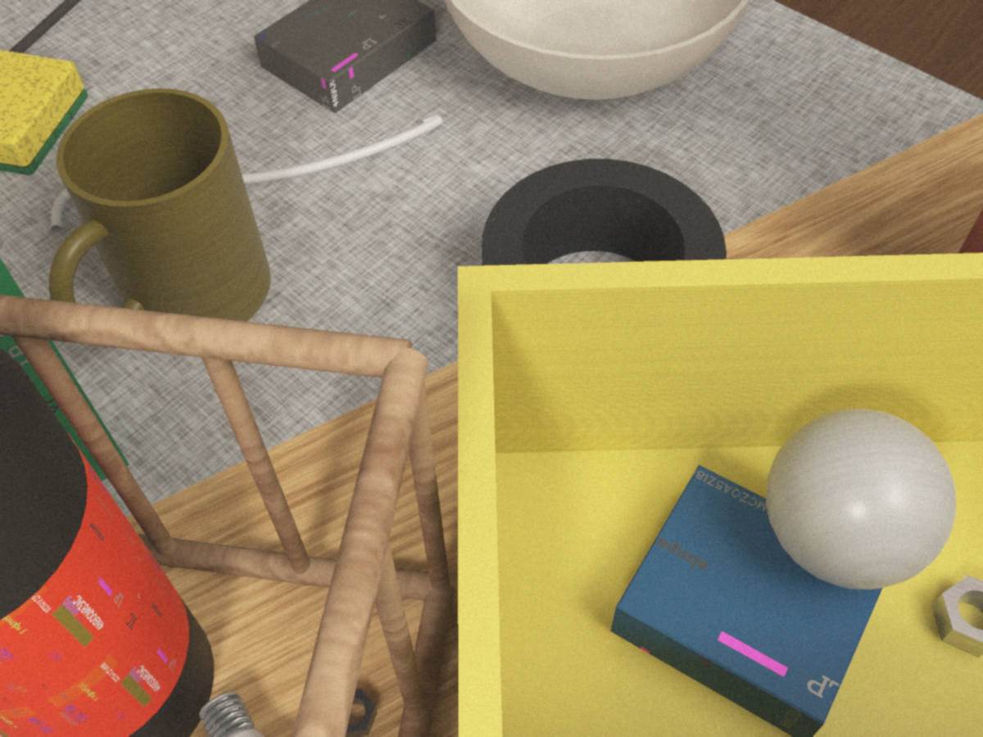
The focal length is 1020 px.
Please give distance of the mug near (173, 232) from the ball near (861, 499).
Roughly 30.1 cm.
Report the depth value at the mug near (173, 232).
Roughly 44.4 cm.
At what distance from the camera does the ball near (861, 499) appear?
Roughly 34.8 cm.
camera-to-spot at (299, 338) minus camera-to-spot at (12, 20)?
Roughly -37.2 cm.
